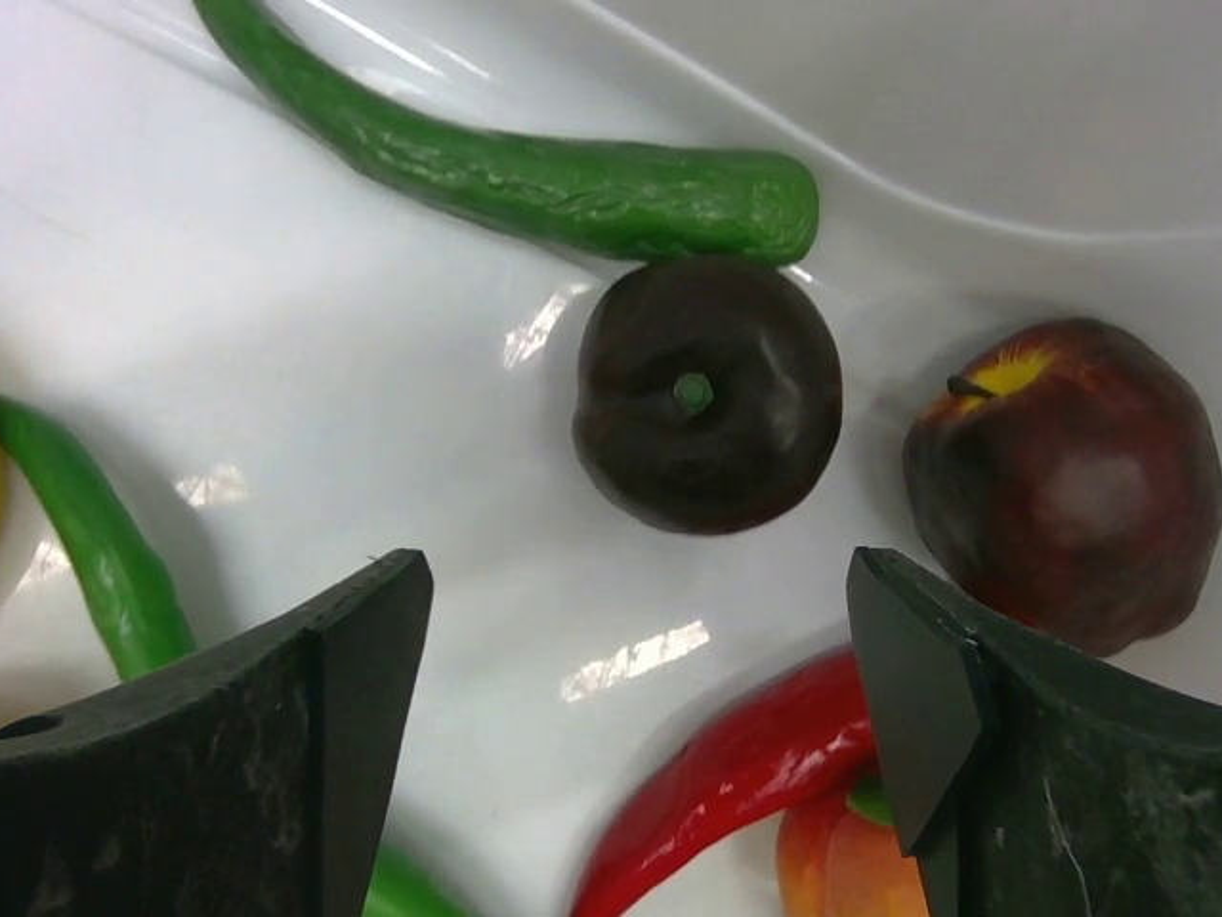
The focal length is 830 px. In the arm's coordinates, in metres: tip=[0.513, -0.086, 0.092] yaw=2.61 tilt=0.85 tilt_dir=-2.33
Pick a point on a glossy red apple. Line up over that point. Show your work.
Glossy red apple: at (1062, 469)
Where the gripper would land: (581, 520)
Gap right in the image ≈ 0.096 m
Gap up in the image ≈ 0.015 m
Image right, in the arm's axes = (cos(yaw), sin(yaw)) = (cos(2.61), sin(2.61)) = (-0.862, 0.507)
Image up, in the arm's axes = (-sin(yaw), cos(yaw)) = (-0.507, -0.862)
Move = gap right × image right + gap up × image up = 0.096 × (-0.862, 0.507) + 0.015 × (-0.507, -0.862) = (-0.090, 0.036) m
New position = tip + move = (0.513, -0.086) + (-0.090, 0.036) = (0.423, -0.050) m
Distance to move = √((-0.090)² + 0.036²) = 0.097 m
Lined up already (within 0.02 m)? 0.097 ≥ 0.02, so no
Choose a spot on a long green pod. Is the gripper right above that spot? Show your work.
Long green pod: at (640, 201)
Where the gripper would land: (581, 520)
Gap right in the image ≈ 0.009 m
Gap up in the image ≈ 0.074 m
Image right, in the arm's axes = (cos(yaw), sin(yaw)) = (cos(2.61), sin(2.61)) = (-0.862, 0.507)
Image up, in the arm's axes = (-sin(yaw), cos(yaw)) = (-0.507, -0.862)
Move = gap right × image right + gap up × image up = 0.009 × (-0.862, 0.507) + 0.074 × (-0.507, -0.862) = (-0.045, -0.059) m
New position = tip + move = (0.513, -0.086) + (-0.045, -0.059) = (0.468, -0.145) m
Distance to move = √((-0.045)² + (-0.059)²) = 0.074 m
Lined up (within 0.02 m)? 0.074 ≥ 0.02, so no
